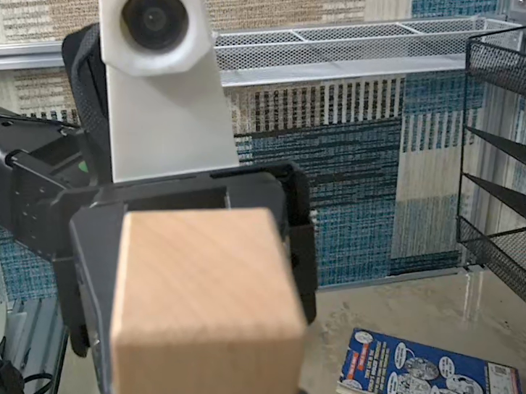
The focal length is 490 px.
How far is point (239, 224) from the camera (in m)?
0.092
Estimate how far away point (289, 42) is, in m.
0.711
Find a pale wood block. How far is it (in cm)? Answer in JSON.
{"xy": [206, 311], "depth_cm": 7.5}
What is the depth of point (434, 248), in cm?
89.6
